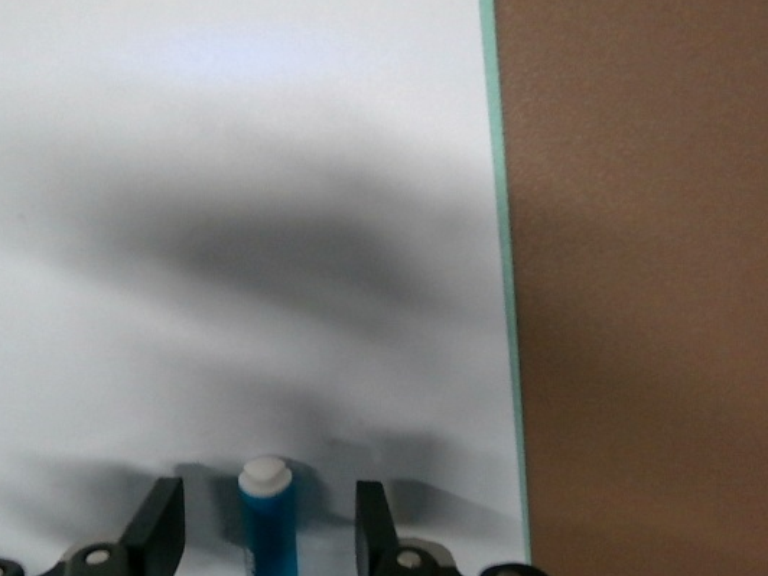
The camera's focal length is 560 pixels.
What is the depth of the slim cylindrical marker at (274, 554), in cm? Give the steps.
True span ≈ 1.4 cm
Edges: (251, 556), (297, 553)
Span in pixels = √((297 - 251)² + (556 - 553)²) = 46 px
Depth = focal length · true span / span in pixels = 560 · 1.4 / 46 = 17.0 cm
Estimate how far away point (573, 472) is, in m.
0.167
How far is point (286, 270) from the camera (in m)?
0.152
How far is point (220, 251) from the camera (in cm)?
15.1
